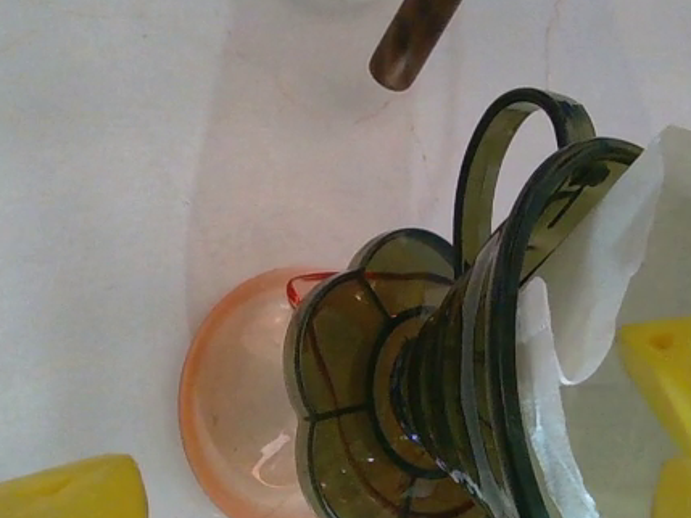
For the dripper located at (424,398) to have a smaller x coordinate than the orange cup located at (221,414), which way must the x-axis increase across the image: left or right?

left

If you widened the canvas to add room next to the orange cup located at (221,414) on the side away from the dripper located at (424,398), which edge would you extend, left or right?

left

Considering only the dripper located at (424,398) and the orange cup located at (221,414), is the orange cup located at (221,414) in the background or the foreground?

the background

Suppose scene points in front of the lens get negative z values. Which object's z is the maximum of the two, the dripper located at (424,398) or the orange cup located at (221,414)?

the dripper

